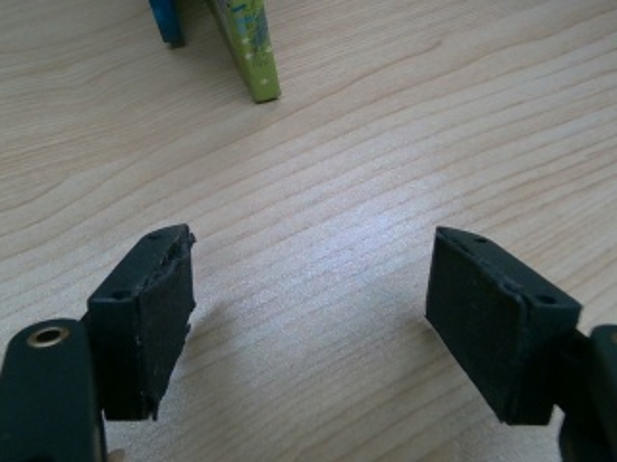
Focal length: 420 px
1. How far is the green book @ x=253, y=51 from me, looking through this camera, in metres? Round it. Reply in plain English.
About 0.13 m from the camera.
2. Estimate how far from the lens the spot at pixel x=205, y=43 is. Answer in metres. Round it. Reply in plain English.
The spot at pixel x=205, y=43 sits about 0.18 m away.
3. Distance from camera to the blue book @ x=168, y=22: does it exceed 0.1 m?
Yes
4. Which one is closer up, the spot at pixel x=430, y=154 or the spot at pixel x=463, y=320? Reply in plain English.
I'd say the spot at pixel x=463, y=320.
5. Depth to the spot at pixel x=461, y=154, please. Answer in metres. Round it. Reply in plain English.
It's about 0.14 m away.
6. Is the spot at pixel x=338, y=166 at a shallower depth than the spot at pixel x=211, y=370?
No
